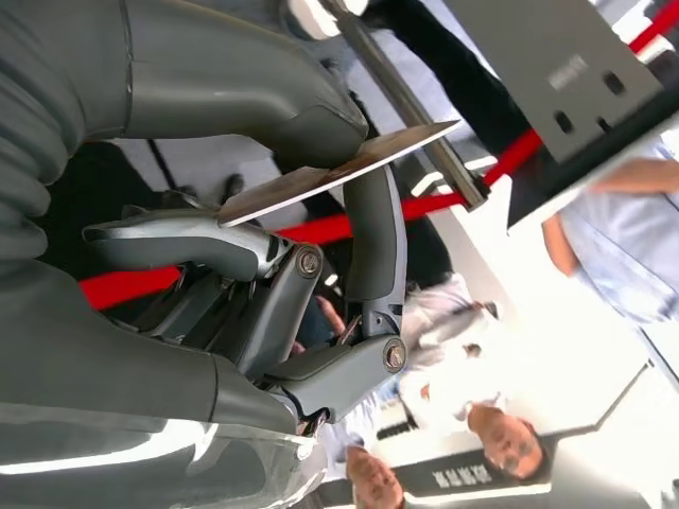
the spot at pixel (638,92)-the spot at pixel (250,158) closer to camera:
The spot at pixel (638,92)
distant one of the spot at pixel (665,350), the spot at pixel (623,122):
The spot at pixel (665,350)
camera depth of the spot at pixel (485,333):
156 cm
farther from camera (the spot at pixel (268,168) vs the spot at pixel (664,385)):
The spot at pixel (664,385)
